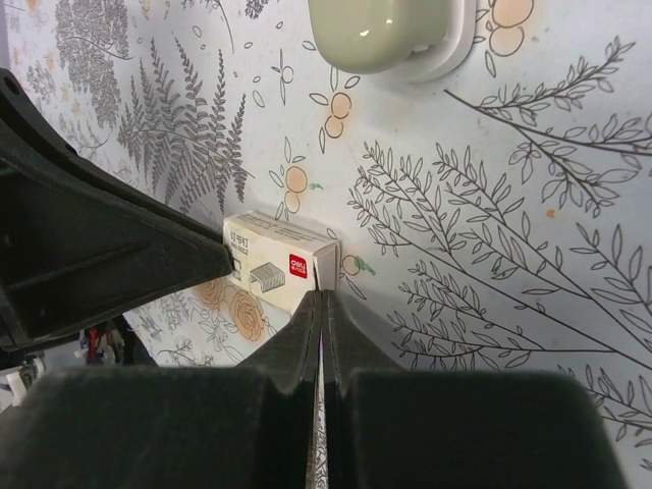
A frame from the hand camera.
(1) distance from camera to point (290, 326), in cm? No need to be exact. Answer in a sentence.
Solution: The range from the camera to point (290, 326) is 11 cm.
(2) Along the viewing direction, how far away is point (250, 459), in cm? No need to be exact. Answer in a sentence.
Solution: The estimated depth of point (250, 459) from the camera is 3 cm.
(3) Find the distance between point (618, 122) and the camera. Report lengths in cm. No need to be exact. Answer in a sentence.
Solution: The estimated depth of point (618, 122) from the camera is 9 cm.
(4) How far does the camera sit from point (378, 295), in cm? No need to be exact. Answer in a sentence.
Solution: Point (378, 295) sits 15 cm from the camera.
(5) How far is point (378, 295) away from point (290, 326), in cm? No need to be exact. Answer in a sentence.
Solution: Between point (378, 295) and point (290, 326), the distance is 5 cm.
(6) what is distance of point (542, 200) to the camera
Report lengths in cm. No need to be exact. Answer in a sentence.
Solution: Measured from the camera, point (542, 200) is 10 cm away.
